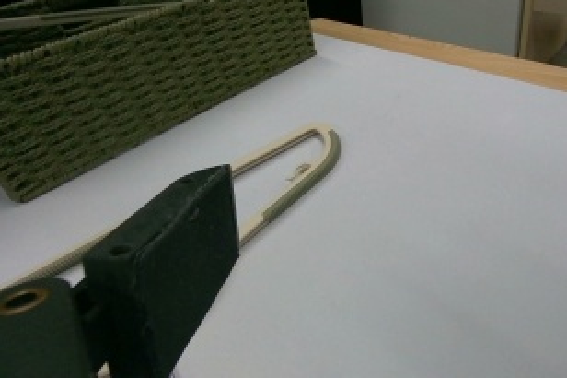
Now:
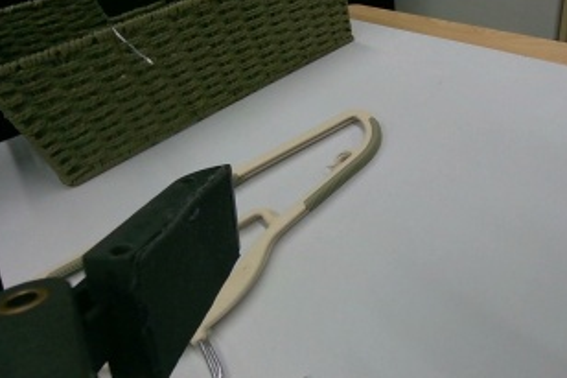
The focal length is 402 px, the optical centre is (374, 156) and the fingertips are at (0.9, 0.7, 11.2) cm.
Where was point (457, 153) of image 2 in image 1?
[414, 164]
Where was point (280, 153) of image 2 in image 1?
[240, 167]
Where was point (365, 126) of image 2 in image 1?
[324, 138]
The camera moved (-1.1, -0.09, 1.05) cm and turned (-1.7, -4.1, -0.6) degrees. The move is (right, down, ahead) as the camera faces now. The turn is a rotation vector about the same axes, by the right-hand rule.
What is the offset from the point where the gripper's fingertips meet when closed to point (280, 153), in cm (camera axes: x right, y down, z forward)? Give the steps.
Same point in image 1: (240, 167)
Lens distortion: small
With the camera's turn undone = (240, 167) rotated by (1.7, 4.1, 0.6) degrees = (271, 154)
Disparity in x = 271 - 280 = -9 px, too small to triangulate
Depth by eye ~ 36.1 cm
Right of the camera = (x - centre x) * depth / focal length = (280 - 374) * 36.1 / 402 = -8.4 cm
Down from the camera = (y - centre y) * depth / focal length = (153 - 156) * 36.1 / 402 = -0.3 cm
Offset = (right, down, depth) - fingertips = (-8.4, -0.3, 36.1) - (0.9, 0.7, 11.2) = (-9.3, -1.0, 24.9) cm
Between the fingers? no
